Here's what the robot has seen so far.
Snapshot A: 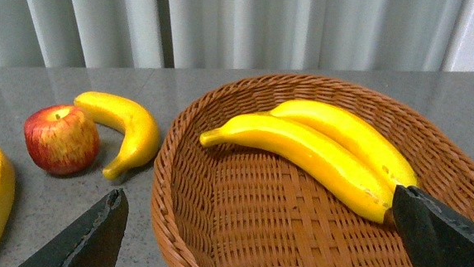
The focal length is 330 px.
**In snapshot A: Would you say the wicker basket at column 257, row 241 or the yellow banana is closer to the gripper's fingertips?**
The wicker basket.

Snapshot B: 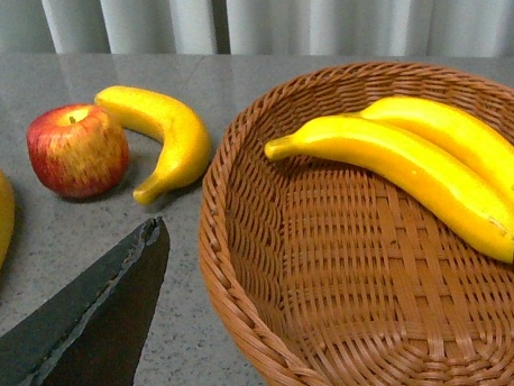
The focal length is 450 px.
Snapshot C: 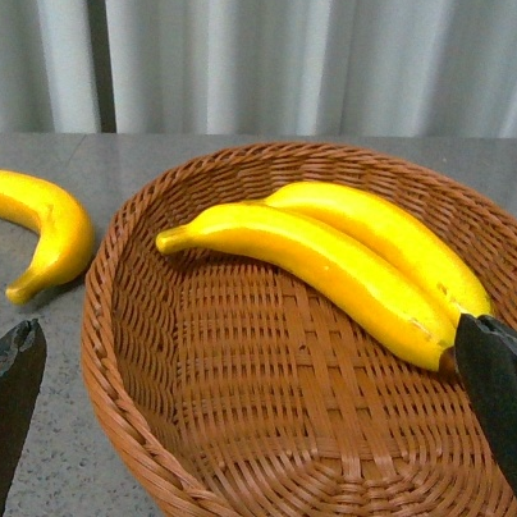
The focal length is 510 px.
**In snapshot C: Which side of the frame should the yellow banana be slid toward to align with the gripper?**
Left.

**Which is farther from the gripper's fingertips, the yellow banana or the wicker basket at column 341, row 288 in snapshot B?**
The yellow banana.

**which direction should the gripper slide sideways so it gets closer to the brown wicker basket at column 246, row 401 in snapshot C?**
Right.

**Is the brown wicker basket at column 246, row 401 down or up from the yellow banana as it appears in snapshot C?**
Down.

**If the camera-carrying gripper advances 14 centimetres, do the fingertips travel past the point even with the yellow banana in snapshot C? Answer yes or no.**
No.

